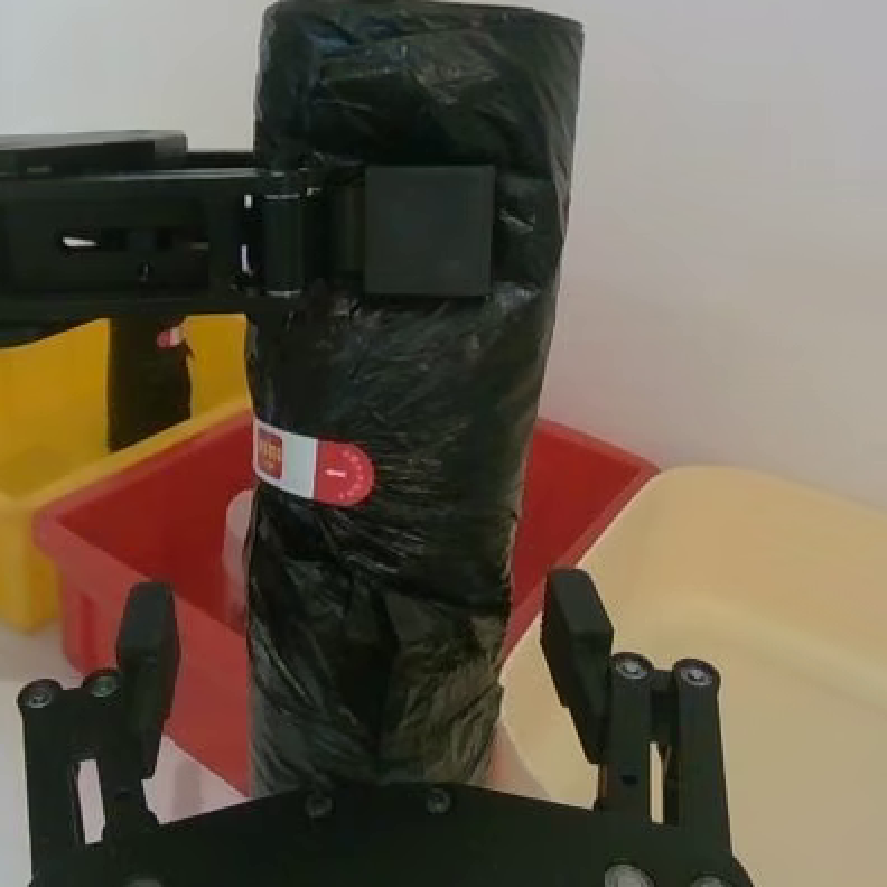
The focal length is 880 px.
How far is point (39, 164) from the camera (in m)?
0.13
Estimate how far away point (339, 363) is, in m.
0.14
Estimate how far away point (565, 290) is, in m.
0.50
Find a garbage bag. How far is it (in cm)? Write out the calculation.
Position in the image: (379, 594)
Opposite edges: (253, 390), (536, 411)
Apparent span = sqrt((536 - 253)^2 + (411 - 390)^2) = 284 px
Real span ≈ 4.9 cm
Depth = focal length * real span / apparent span = 880 * 4.9 / 284 = 15.2 cm
